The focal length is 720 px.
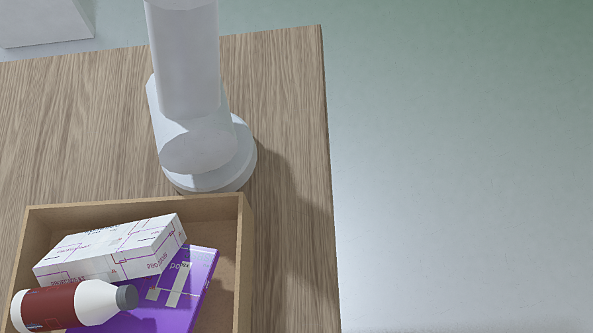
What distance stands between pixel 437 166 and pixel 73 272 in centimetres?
114.8

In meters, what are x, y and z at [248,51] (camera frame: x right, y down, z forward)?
(-0.076, -0.184, 1.154)

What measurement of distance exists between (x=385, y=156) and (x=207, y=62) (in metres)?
1.107

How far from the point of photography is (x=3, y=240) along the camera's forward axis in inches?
41.23

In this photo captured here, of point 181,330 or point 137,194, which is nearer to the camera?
point 181,330

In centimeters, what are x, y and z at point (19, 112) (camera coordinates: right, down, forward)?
(-44.3, -8.6, 115.9)

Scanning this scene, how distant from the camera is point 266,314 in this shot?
0.937 meters

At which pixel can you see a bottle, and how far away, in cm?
(70, 305), 85.5 cm

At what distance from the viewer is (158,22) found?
76.5 centimetres

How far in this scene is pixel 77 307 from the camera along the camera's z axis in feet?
2.796

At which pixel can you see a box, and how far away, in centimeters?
[113, 252], 87.3 centimeters

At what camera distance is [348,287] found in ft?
5.652

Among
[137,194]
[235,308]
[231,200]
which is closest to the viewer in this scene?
[235,308]

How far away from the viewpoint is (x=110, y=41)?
7.259 ft

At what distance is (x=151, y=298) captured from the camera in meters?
0.900

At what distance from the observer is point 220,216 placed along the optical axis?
39.26 inches

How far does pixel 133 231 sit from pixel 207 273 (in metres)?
0.110

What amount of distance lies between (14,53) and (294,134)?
1497 millimetres

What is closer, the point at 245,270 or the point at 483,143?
the point at 245,270
